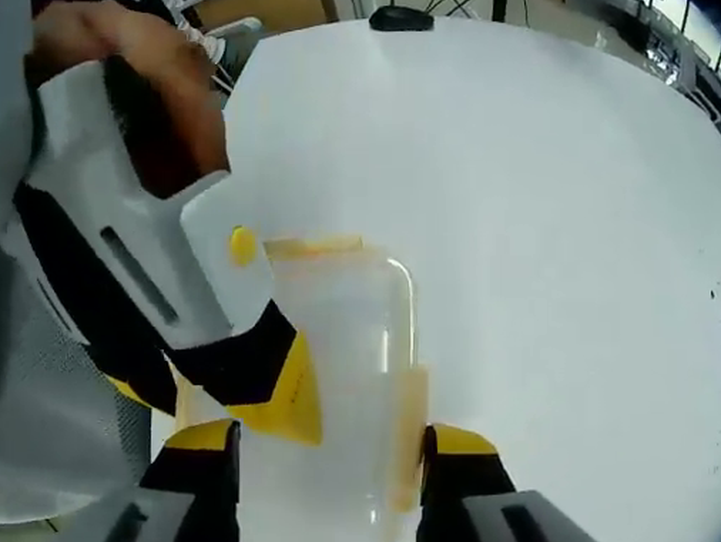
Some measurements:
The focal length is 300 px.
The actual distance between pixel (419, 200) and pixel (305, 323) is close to 0.129 meters.
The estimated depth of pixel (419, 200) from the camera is 0.232 meters.
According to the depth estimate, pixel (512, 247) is 0.209 meters from the camera.
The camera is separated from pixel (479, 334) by 0.190 meters.
